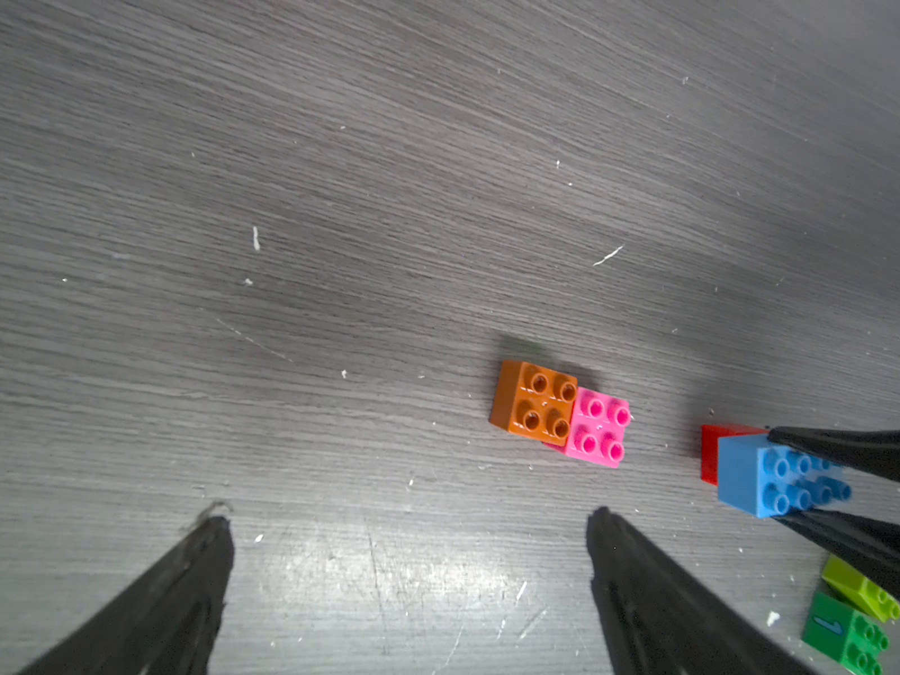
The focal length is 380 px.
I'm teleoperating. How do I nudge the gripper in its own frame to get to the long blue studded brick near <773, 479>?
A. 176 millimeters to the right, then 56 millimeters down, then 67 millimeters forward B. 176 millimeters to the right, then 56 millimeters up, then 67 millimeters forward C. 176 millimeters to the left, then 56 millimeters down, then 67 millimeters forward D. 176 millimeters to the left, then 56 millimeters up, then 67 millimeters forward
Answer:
A
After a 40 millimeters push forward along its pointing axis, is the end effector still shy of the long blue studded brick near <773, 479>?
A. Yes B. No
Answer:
A
